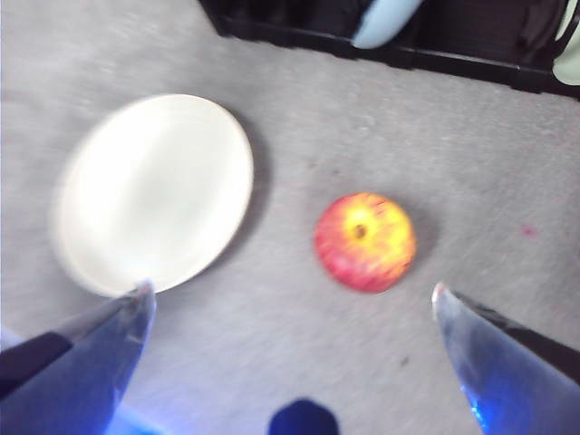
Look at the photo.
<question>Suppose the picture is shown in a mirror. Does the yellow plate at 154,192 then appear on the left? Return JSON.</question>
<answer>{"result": "no"}</answer>
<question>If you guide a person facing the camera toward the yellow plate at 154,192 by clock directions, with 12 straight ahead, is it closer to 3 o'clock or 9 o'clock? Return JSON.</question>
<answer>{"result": "3 o'clock"}</answer>
